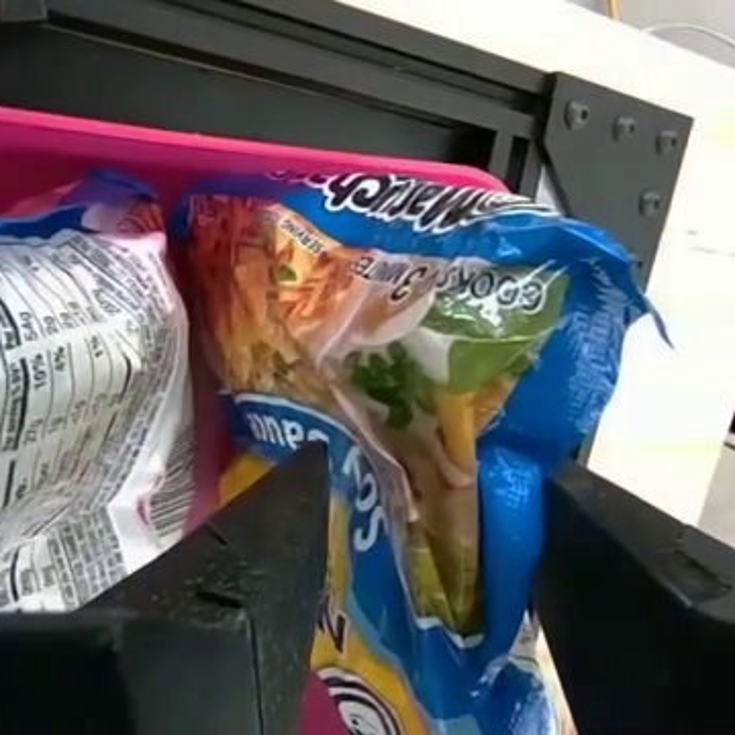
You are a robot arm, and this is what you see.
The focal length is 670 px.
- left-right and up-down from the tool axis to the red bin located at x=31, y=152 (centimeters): 7.3 left; 5.0 up
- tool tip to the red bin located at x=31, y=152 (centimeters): 9.4
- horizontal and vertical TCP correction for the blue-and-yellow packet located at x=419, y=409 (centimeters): 0.4 left; 1.6 up
